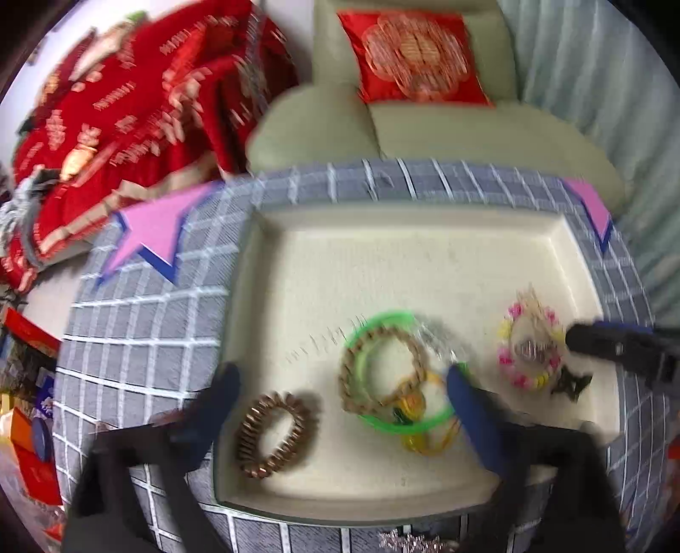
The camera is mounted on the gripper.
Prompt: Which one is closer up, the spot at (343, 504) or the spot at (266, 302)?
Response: The spot at (343, 504)

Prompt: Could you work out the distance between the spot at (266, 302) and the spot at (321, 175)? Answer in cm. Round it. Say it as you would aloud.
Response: Fifteen centimetres

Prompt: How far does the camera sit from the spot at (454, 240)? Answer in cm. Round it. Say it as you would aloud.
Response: Twenty centimetres

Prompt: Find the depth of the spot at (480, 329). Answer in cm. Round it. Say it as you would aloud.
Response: Seventeen centimetres

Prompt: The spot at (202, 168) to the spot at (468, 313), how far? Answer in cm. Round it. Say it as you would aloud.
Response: Seventy centimetres

